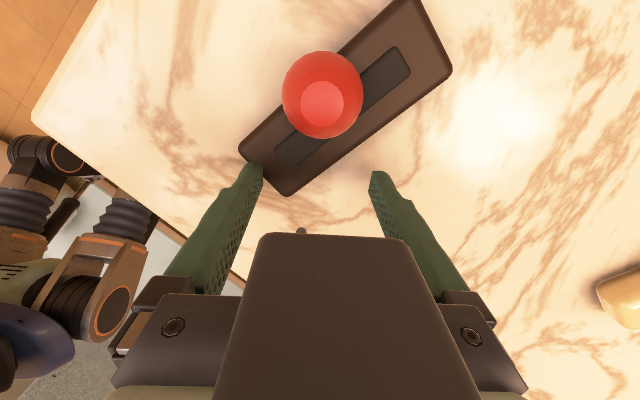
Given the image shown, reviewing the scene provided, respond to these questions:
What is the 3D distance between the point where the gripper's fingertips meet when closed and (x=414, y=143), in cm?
7.2

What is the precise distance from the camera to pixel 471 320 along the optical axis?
0.201 ft

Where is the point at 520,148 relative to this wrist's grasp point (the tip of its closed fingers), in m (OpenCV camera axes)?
(0.141, -0.021, 0.004)

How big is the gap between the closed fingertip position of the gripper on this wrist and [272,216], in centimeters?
5.9

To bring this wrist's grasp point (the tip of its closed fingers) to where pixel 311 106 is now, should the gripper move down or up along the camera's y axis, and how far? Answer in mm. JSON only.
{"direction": "up", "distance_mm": 28}

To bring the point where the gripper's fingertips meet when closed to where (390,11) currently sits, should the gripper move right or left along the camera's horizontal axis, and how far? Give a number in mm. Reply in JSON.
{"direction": "right", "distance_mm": 37}

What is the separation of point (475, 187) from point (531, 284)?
0.443ft

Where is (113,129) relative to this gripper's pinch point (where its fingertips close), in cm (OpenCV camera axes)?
(-14.0, -3.3, 0.1)

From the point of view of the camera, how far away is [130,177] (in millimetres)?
187

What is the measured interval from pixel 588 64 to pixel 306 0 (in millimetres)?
169

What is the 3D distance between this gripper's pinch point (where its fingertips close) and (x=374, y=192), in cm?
4.0

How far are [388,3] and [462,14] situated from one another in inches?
1.62

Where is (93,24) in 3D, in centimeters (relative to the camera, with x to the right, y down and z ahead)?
(-12.8, -9.9, 14.0)

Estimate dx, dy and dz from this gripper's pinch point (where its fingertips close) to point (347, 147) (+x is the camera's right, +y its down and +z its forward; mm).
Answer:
(19, -18, -13)

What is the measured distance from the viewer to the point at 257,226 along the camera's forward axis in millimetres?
208

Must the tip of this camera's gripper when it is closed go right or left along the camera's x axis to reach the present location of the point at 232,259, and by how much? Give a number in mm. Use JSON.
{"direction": "left", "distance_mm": 35}

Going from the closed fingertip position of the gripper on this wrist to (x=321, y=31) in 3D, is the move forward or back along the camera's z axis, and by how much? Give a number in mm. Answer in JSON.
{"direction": "back", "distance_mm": 28}

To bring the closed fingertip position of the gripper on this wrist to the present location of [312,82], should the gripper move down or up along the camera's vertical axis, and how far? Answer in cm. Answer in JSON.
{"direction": "up", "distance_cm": 3.7}

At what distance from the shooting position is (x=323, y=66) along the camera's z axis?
0.112m

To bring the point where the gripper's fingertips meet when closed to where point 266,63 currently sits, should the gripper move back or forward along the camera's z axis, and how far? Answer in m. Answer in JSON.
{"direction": "back", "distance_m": 0.020}
